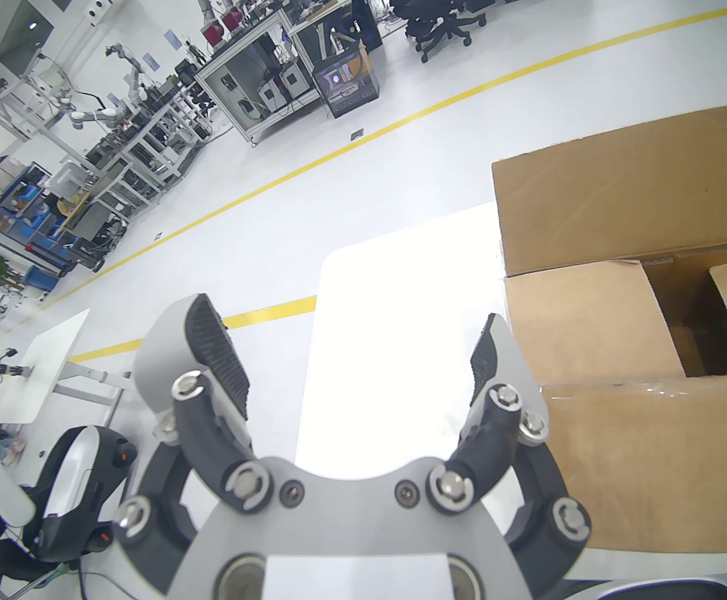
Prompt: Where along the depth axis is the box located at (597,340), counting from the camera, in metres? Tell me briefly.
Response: Looking through the camera, the box located at (597,340) is about 0.229 metres away.

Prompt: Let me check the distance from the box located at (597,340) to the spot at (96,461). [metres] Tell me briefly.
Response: From the box located at (597,340) to the spot at (96,461) it is 2.074 metres.

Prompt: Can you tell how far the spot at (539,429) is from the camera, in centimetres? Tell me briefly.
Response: Looking through the camera, the spot at (539,429) is about 7.8 centimetres away.

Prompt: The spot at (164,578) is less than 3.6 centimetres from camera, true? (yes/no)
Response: no

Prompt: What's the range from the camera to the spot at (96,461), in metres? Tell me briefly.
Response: Looking through the camera, the spot at (96,461) is about 1.319 metres away.

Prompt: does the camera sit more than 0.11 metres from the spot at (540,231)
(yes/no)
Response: yes

